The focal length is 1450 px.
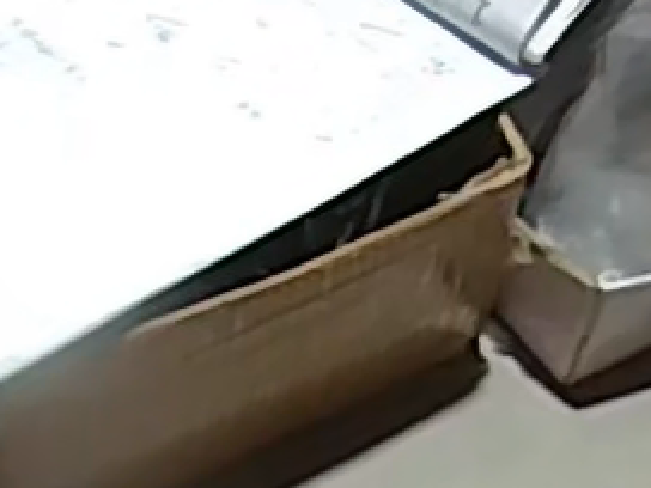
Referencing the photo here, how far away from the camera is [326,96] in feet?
1.97

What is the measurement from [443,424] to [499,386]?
42 millimetres

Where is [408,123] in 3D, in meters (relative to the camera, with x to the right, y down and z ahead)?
(0.033, -0.049, 0.590)

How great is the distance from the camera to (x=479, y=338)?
69.7 centimetres

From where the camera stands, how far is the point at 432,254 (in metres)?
0.60

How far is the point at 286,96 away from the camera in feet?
1.97

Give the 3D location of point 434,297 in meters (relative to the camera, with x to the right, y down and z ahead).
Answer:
(0.045, 0.022, 0.623)

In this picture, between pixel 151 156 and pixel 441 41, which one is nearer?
pixel 151 156

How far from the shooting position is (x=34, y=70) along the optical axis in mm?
596

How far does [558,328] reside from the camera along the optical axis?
67.9cm

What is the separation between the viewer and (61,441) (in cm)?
56.8

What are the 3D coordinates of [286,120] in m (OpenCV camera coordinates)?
(-0.016, -0.050, 0.589)

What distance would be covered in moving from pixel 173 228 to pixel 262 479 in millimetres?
133

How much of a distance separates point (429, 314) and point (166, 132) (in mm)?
140

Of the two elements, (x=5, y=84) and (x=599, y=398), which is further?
(x=599, y=398)

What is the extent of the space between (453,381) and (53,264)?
0.737 feet

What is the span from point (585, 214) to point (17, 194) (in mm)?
284

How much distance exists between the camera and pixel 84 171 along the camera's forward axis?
0.56 metres

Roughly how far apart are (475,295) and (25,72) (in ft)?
0.71

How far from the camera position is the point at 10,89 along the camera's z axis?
0.59m
